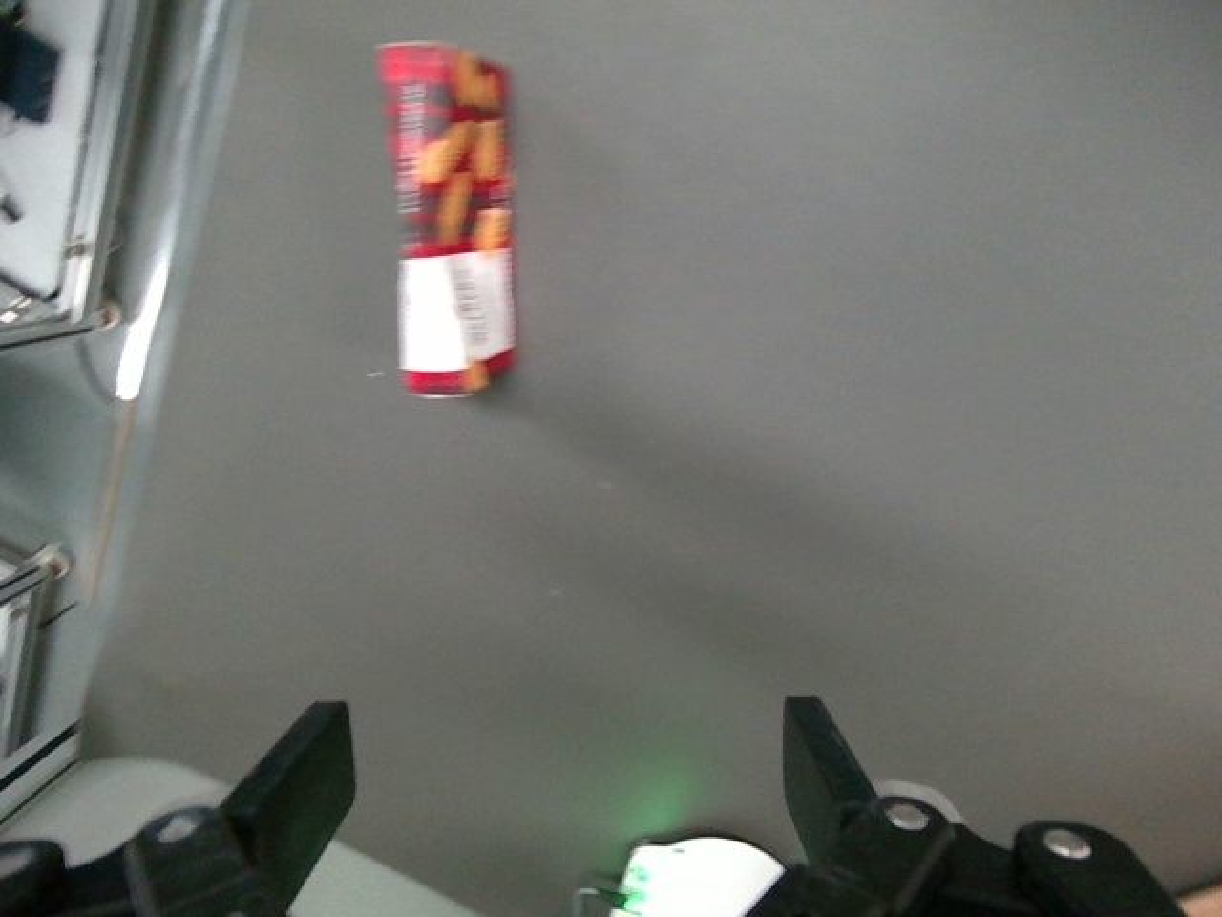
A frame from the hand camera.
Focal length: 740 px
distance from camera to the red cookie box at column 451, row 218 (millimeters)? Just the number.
486
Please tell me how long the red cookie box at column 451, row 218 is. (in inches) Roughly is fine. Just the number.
8
